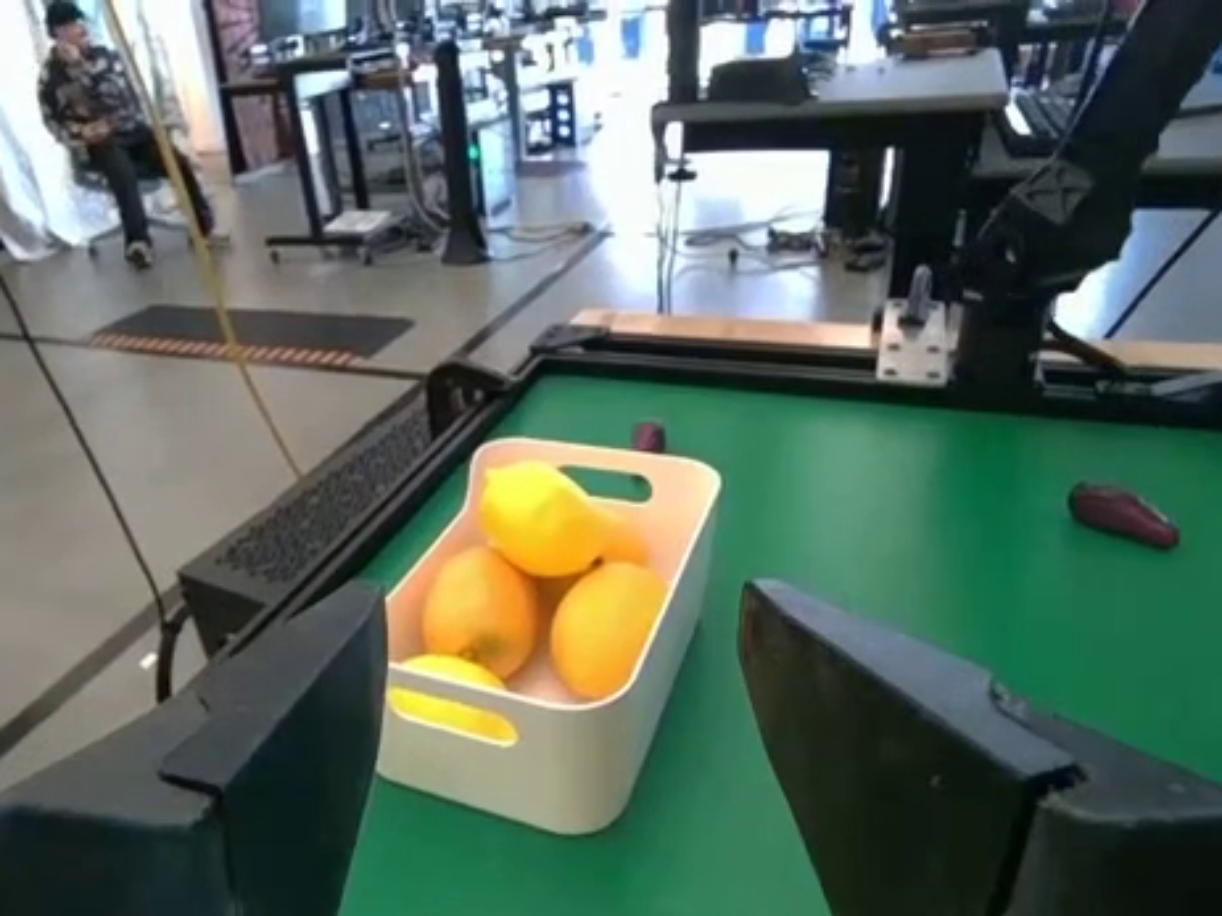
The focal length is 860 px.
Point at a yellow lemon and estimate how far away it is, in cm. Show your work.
Pixel: (545, 526)
Edges: (490, 469), (587, 566)
Size in the image = sqrt((587 - 490)^2 + (566 - 469)^2) = 137 px
True size: about 6.7 cm
Distance = focal length * true size / size in the image = 860 * 6.7 / 137 = 42.1 cm
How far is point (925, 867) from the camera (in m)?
0.071
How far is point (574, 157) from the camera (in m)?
5.194
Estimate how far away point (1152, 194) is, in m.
0.976
